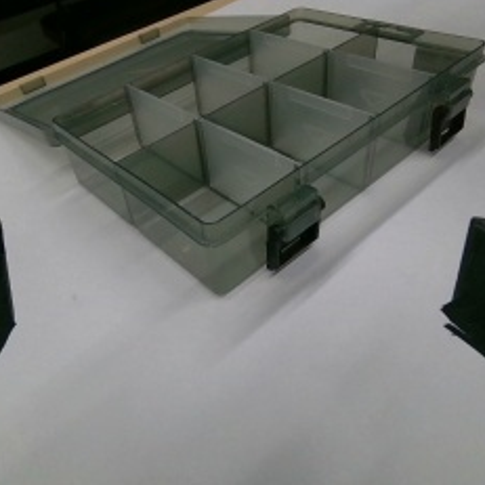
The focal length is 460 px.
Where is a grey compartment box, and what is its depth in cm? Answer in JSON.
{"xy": [227, 133], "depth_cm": 20.4}
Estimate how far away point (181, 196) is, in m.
0.235
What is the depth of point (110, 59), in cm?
38.6
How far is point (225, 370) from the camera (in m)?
0.164
